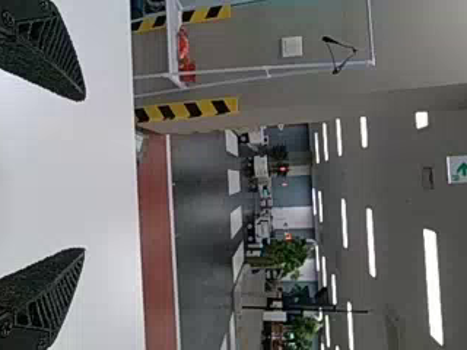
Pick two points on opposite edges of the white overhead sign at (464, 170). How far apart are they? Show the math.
Physical size ≈ 22.7 cm
Opposite edges: (464, 155), (464, 183)
Size in the image = 183 - 155 = 28 px
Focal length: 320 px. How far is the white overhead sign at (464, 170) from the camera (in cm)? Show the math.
Distance from the camera = focal length × physical size / size in the image = 320 × 22.7 / 28 = 259.4 cm
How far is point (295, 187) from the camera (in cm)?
996.2
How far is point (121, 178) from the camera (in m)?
0.468
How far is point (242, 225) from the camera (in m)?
8.484
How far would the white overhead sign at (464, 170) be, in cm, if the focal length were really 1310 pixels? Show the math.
Distance from the camera = focal length × physical size / size in the image = 1310 × 22.7 / 28 = 1062.0 cm
